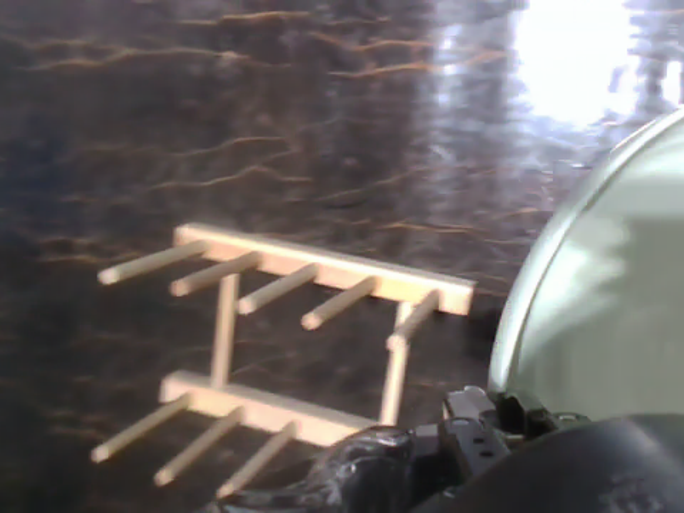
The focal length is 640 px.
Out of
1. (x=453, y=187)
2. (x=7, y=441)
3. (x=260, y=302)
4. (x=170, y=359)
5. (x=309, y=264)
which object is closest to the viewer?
(x=260, y=302)

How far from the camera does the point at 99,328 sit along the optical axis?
52.1cm

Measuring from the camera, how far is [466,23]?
38.7cm

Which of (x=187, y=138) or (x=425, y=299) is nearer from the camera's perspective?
(x=425, y=299)

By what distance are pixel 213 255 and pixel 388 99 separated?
6.46 inches

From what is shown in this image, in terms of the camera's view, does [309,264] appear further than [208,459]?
No

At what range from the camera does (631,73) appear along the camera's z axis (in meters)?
0.359

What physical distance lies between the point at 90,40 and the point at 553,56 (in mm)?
325

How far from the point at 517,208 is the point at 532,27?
10.6 centimetres

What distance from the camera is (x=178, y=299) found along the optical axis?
0.492 metres

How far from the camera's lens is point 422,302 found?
15.54 inches

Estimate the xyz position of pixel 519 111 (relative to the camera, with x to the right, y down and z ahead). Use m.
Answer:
(0.107, -0.087, 0.384)

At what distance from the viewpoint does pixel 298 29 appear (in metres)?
0.424

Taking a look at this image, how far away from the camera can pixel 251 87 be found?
442mm

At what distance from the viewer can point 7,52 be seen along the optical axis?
507 mm

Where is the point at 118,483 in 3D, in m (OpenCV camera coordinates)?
(-0.183, 0.187, 0.543)

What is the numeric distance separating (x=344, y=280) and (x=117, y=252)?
188 millimetres

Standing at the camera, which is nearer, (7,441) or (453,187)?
(453,187)

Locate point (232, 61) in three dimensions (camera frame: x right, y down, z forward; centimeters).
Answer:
(-7.3, -13.2, 44.4)

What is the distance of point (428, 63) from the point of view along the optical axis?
1.307ft

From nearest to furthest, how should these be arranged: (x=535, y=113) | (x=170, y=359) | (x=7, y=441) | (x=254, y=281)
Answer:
(x=535, y=113) → (x=254, y=281) → (x=170, y=359) → (x=7, y=441)

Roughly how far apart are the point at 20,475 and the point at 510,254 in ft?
1.524

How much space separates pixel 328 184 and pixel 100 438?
292 mm
